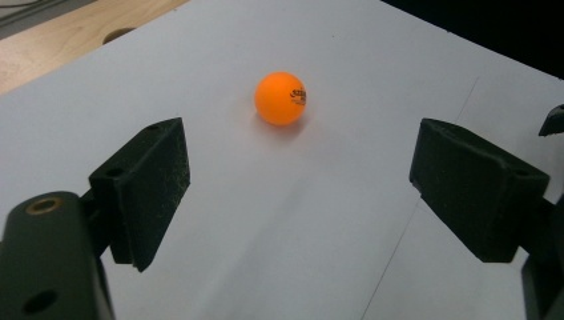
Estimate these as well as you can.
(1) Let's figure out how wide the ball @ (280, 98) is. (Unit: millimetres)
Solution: 38 mm
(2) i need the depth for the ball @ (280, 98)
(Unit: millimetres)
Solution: 204 mm
